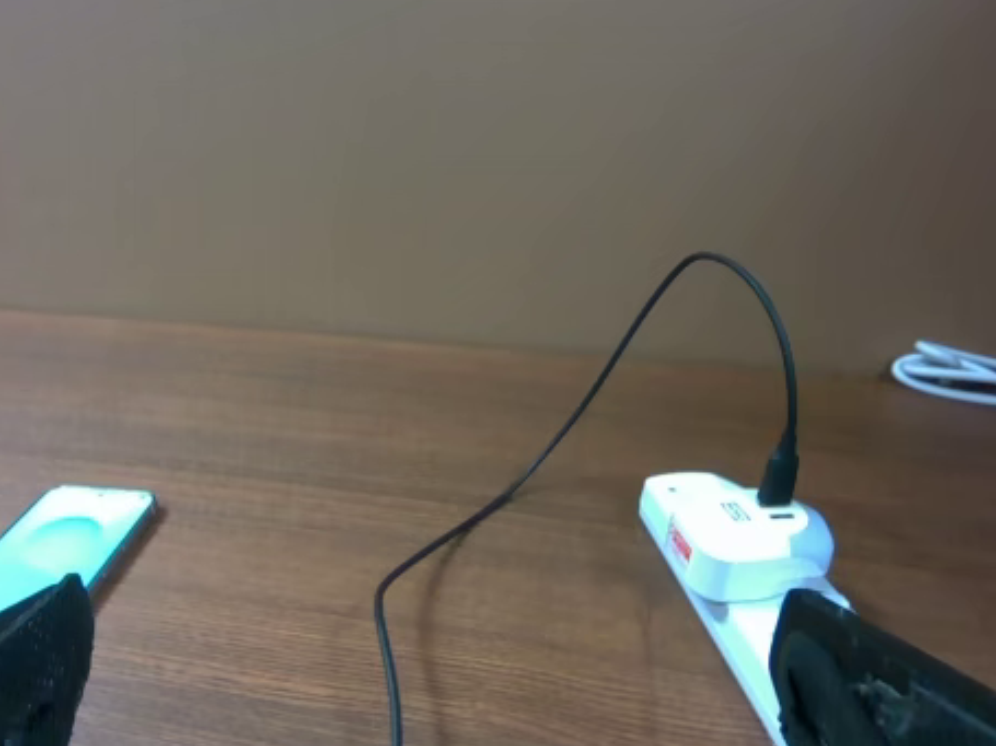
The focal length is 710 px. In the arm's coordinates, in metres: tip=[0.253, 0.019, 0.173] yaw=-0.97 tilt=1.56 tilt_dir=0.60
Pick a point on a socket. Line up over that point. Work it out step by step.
Socket: at (730, 543)
Where the gripper would land: below the image
Error right in the image ≈ 0.135 m
Error up in the image ≈ 0.179 m
Image right, in the arm's axes = (cos(yaw), sin(yaw)) = (cos(-0.97), sin(-0.97)) = (0.565, -0.825)
Image up, in the arm's axes = (-sin(yaw), cos(yaw)) = (0.825, 0.565)
Move = error right * image right + error up * image up = 0.135 * (0.565, -0.825) + 0.179 * (0.825, 0.565) = (0.224, -0.010) m
Goal = tip + move = (0.253, 0.019) + (0.224, -0.010) = (0.477, 0.009) m
Distance to move = sqrt(0.224^2 + (-0.010)^2) = 0.224 m
Lined up already (within 0.02 m)? 0.224 >= 0.02, so no
